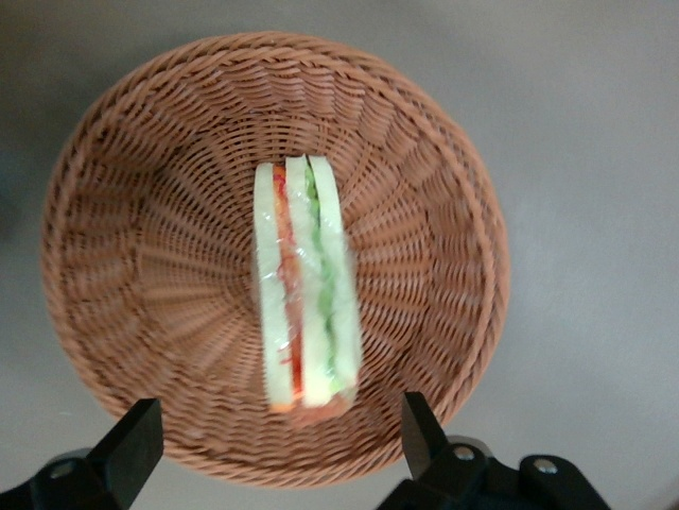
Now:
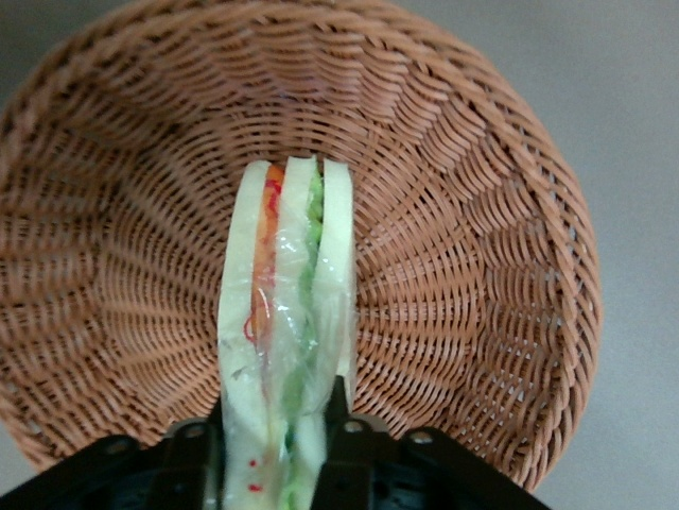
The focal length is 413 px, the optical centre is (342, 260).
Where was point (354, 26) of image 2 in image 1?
[291, 55]
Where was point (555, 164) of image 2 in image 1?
[447, 123]
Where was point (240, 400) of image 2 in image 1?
moved
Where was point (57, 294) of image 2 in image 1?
[111, 290]
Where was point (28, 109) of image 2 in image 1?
[77, 154]
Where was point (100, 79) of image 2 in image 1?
[122, 123]
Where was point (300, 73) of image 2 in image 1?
[261, 93]
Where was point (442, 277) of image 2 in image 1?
[394, 225]
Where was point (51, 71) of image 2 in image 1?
[90, 125]
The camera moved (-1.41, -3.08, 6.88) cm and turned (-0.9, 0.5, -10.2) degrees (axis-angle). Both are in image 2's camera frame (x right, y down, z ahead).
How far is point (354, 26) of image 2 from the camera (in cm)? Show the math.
In image 1: (291, 55)
Lens distortion: small
With the camera's turn undone = (291, 55) rotated by (0.9, -0.5, 10.2) degrees = (325, 41)
Disparity in x = 325 - 354 = -29 px
Pixels from centre = 325 - 342 = -17 px
Depth = (focal length * move right - pixels from centre * move ahead) / disparity = (413 * (-1.41) - (-17) * 6.88) / (-29) = (-582.33 - (-116.96)) / (-29) = -465.37 / (-29) = 16.0 cm
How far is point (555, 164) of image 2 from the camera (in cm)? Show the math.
In image 1: (447, 123)
Lens distortion: small
With the camera's turn undone = (447, 123) rotated by (0.9, -0.5, 10.2) degrees = (467, 137)
Disparity in x = 467 - 555 = -88 px
Pixels from centre = 467 - 342 = 125 px
Depth = (focal length * move right - pixels from centre * move ahead) / disparity = (413 * (-1.41) - 125 * 6.88) / (-88) = (-582.33 - 860) / (-88) = -1442.33 / (-88) = 16.4 cm
